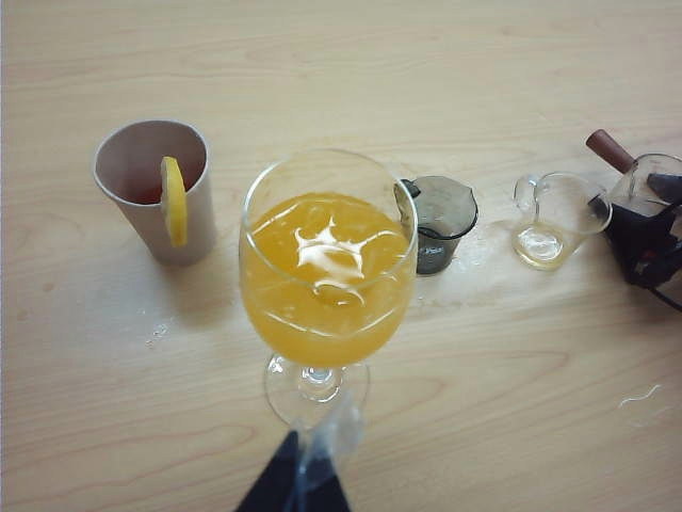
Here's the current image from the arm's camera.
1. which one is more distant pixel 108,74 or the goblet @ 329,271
pixel 108,74
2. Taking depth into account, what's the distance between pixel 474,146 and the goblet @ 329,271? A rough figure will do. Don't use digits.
thirteen inches
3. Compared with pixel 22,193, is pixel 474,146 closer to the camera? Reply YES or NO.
NO
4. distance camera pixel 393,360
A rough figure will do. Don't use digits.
fourteen inches
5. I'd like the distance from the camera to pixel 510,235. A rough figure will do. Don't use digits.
seventeen inches
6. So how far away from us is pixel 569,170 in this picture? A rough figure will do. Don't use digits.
nineteen inches
